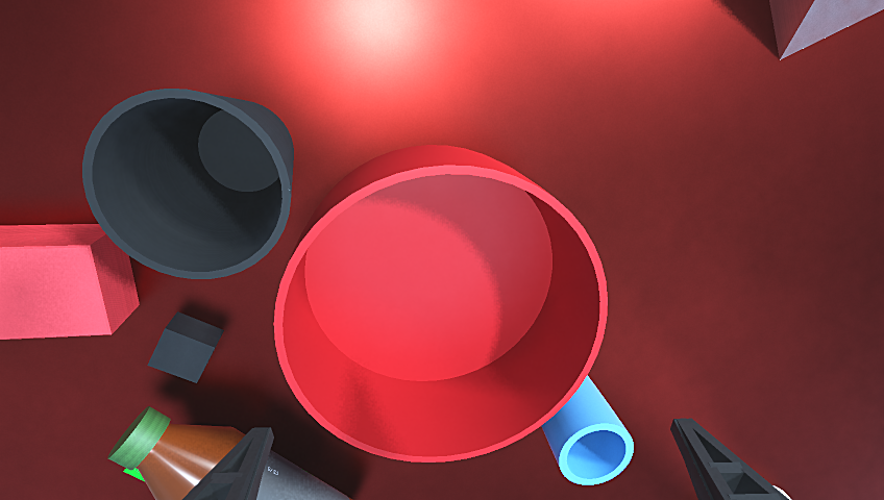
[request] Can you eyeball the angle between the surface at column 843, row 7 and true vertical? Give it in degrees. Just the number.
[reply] 46
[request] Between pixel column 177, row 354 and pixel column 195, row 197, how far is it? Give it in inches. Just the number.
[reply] 3.6
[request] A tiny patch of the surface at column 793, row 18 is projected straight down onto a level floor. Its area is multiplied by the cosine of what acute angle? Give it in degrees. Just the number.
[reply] 90
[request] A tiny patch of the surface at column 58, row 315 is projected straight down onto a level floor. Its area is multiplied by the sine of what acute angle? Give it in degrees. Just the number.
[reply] 90
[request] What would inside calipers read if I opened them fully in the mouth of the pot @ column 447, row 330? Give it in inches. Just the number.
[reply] 5.7
